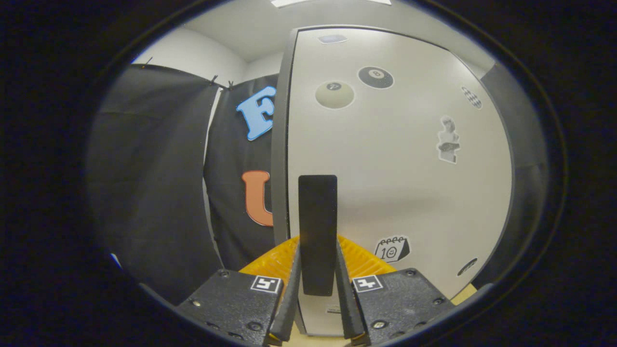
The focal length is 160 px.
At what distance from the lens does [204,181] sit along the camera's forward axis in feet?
3.018

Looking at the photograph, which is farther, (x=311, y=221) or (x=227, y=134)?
(x=227, y=134)

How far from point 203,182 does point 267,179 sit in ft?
1.703

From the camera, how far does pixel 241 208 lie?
877 millimetres

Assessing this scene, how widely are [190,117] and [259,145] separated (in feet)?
1.896

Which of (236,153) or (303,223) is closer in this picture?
(303,223)

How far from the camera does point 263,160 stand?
2.886 ft

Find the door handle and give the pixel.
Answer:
(317,226)

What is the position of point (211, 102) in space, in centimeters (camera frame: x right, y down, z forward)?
(-77.4, -62.8, 86.0)

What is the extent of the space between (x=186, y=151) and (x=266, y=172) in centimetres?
58.7

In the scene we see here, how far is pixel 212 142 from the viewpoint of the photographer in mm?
940

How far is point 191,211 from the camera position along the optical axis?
0.747 m

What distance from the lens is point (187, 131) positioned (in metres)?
0.721

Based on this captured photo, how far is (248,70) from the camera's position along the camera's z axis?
143.8 centimetres

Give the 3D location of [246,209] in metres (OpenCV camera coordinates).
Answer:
(-0.408, 0.244, 0.871)

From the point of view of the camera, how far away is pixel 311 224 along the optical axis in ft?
0.415

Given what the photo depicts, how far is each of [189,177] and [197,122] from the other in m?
0.433
